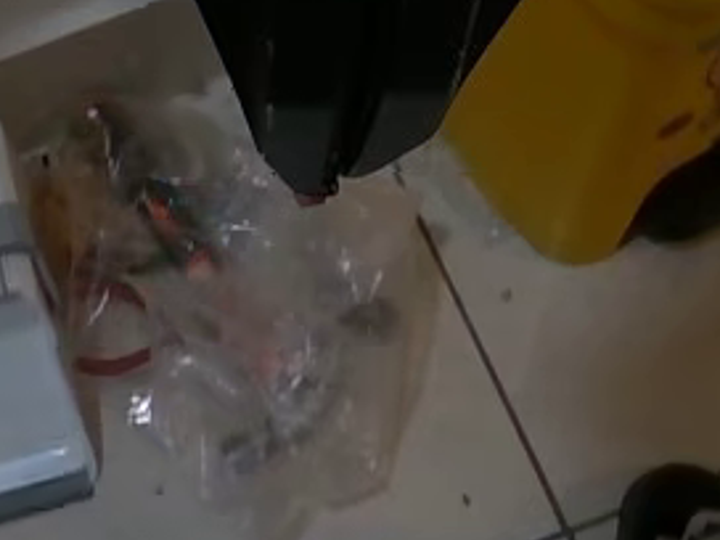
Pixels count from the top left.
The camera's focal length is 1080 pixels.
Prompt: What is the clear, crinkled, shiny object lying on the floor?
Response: A clear plastic bag

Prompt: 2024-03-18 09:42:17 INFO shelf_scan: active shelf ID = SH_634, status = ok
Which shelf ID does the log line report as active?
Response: The log line reports the active shelf ID as SH_634.

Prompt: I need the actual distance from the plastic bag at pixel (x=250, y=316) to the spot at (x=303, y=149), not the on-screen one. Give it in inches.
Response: 20.4in.

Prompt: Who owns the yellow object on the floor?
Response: I can't tell from the photo who owns it.

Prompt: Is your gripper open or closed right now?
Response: Your question is about my gripper, and it looks closed.

